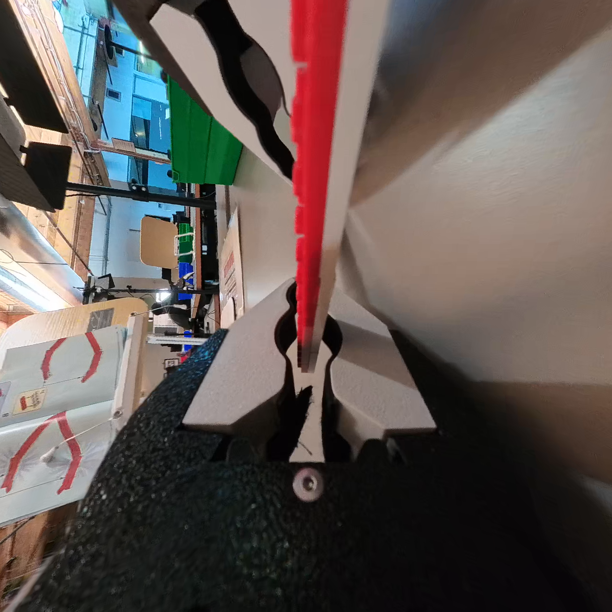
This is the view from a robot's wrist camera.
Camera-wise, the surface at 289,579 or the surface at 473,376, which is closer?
the surface at 289,579
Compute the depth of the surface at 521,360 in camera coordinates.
75 mm
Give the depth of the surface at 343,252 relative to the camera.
159 mm
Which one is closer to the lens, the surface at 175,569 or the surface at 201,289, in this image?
the surface at 175,569
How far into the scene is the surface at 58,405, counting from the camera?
370 mm
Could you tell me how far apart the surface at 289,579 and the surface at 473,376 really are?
79 mm
